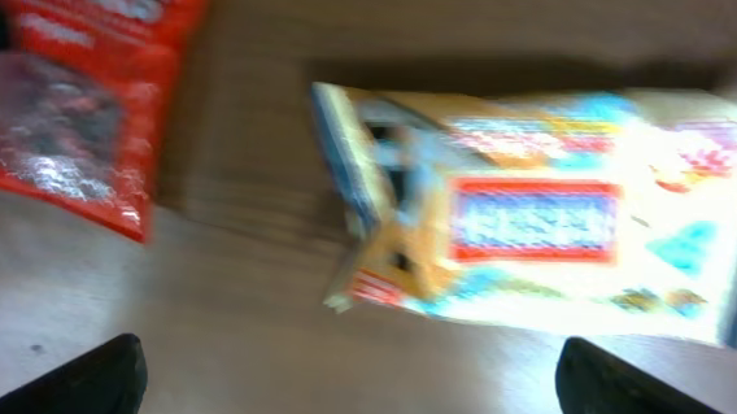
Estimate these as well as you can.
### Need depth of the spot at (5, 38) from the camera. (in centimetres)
around 21.6 centimetres

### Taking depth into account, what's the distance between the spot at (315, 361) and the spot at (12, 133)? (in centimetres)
around 23.4 centimetres

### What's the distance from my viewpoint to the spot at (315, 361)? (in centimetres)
around 29.6 centimetres

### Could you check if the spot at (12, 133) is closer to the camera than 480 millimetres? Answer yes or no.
yes

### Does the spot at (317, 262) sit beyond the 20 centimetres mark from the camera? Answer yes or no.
yes

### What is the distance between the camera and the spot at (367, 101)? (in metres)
around 0.222 metres

